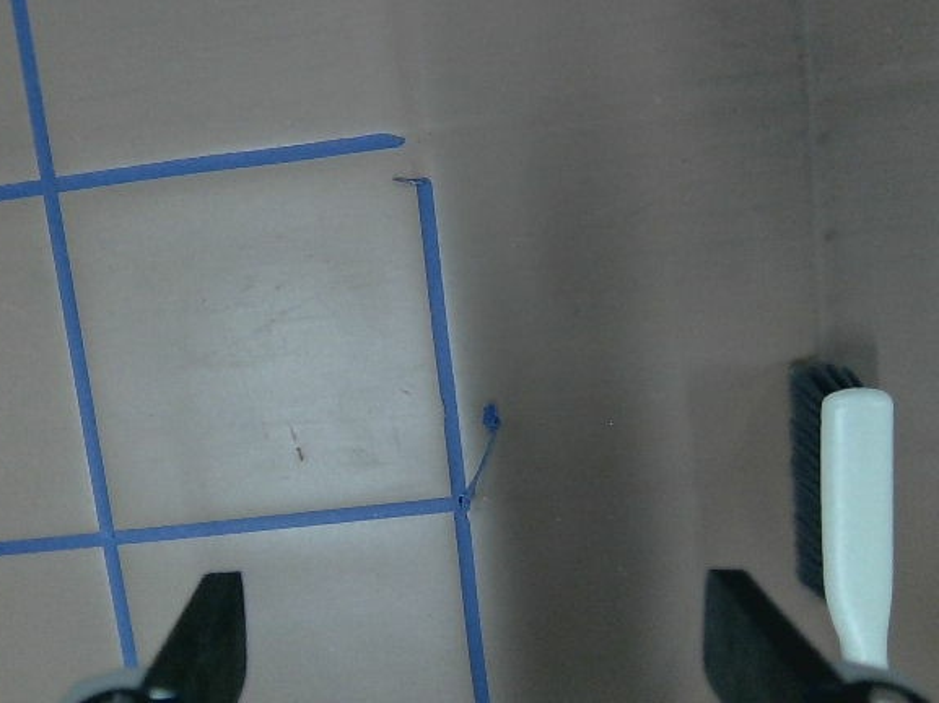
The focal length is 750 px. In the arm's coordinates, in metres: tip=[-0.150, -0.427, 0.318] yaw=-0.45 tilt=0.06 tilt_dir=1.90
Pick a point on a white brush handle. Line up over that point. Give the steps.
White brush handle: pixel (858, 414)
Spot straight below the gripper: (467, 368)
Offset right in the picture ~ 0.218 m
Offset up in the picture ~ -0.021 m
Picture right, in the arm's axes = (cos(yaw), sin(yaw)) = (cos(-0.45), sin(-0.45)) = (0.900, -0.435)
Picture up, in the arm's axes = (-sin(yaw), cos(yaw)) = (0.435, 0.900)
Move = offset right * picture right + offset up * picture up = 0.218 * (0.900, -0.435) + (-0.021) * (0.435, 0.900) = (0.187, -0.114) m
Goal = tip + move = (-0.150, -0.427) + (0.187, -0.114) = (0.037, -0.541) m
Length of the move = sqrt(0.187**2 + (-0.114)**2) = 0.219 m
Already lined up (within 0.02 m)? 0.219 >= 0.02, so no
